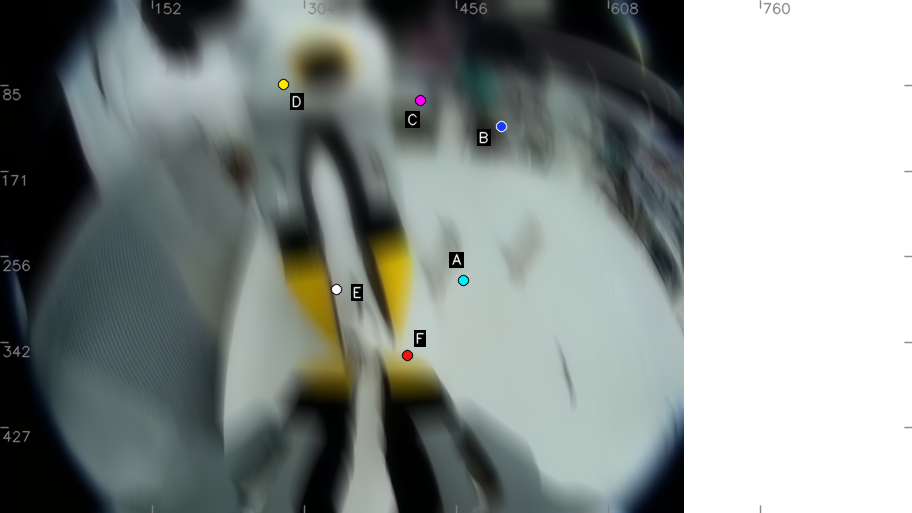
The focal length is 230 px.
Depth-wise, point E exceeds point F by 1.8 in.
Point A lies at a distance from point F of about 4.2 in.
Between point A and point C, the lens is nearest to point A.
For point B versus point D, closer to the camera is point D.
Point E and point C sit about 83.2 in from each other.
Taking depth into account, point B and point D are 101.0 in apart.
